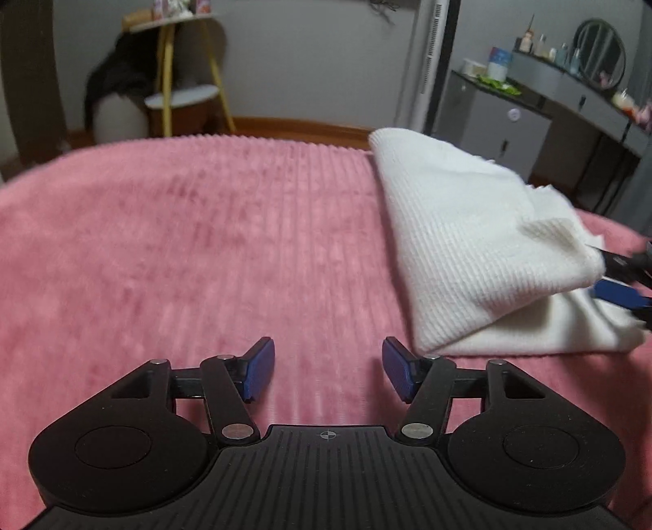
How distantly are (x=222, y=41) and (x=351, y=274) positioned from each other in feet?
5.463

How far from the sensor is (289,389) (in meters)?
0.155

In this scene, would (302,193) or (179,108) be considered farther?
(179,108)

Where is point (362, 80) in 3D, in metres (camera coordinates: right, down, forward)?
(0.190, -0.979, 1.374)

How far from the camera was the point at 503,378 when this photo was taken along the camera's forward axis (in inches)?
3.24

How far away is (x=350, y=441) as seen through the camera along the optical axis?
5.8cm

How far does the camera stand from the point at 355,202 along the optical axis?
274mm

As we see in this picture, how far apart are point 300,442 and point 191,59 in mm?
1809

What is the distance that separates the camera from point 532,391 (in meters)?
0.071

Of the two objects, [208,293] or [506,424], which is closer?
[506,424]

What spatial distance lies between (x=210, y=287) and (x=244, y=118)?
65.06 inches

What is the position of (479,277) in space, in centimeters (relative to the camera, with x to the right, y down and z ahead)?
(9.1, 0.5, 16.4)

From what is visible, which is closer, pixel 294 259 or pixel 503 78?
pixel 294 259

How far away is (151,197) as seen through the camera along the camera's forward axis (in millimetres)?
250

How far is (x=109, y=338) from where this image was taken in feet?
0.509

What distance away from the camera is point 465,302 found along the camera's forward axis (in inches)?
6.43

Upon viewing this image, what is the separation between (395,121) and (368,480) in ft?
5.664
